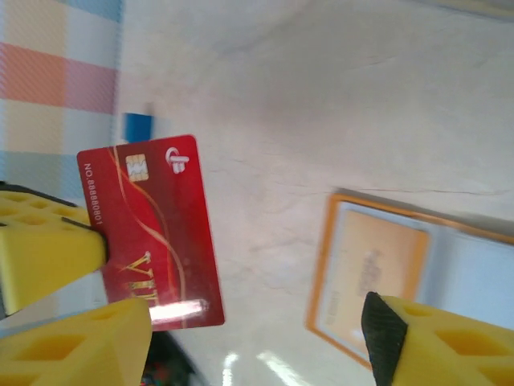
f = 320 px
end effector lateral offset to the red VIP credit card located at (x=143, y=186)	49 mm to the left
the red VIP credit card located at (x=143, y=186) vertical displacement from gripper boresight, wrist camera	16 mm up
forward distance from the jaw tips along the gripper's axis to the red VIP credit card located at (x=143, y=186)	54 mm
